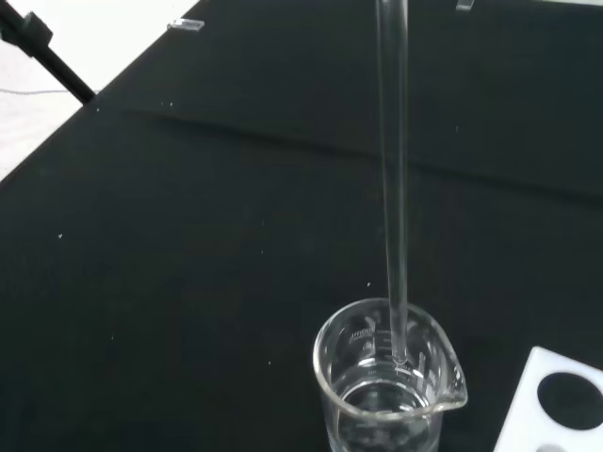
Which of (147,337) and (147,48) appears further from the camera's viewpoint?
(147,48)

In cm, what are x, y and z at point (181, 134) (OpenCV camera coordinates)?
(-12.3, -9.3, 57.6)

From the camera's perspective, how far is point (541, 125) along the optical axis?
533mm

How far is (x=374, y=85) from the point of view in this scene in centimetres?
60.5

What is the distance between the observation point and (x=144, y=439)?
1.180 feet

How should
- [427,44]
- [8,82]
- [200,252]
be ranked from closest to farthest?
[200,252] < [427,44] < [8,82]

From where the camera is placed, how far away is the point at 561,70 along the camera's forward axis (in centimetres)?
59.0

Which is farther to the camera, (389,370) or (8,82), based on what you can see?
(8,82)

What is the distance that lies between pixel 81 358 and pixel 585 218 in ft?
1.276

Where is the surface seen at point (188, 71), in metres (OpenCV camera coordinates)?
(-0.131, -0.177, 0.656)

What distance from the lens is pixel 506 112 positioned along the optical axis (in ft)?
1.810

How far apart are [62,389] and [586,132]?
47.6 cm

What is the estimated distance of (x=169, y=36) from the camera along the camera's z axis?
2.352ft

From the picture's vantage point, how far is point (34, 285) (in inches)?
17.94

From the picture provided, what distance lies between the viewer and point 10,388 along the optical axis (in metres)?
0.394

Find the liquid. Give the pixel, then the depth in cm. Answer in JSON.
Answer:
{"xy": [382, 406], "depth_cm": 34.8}

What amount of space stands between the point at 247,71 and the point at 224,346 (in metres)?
0.357

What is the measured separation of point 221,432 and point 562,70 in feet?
1.588
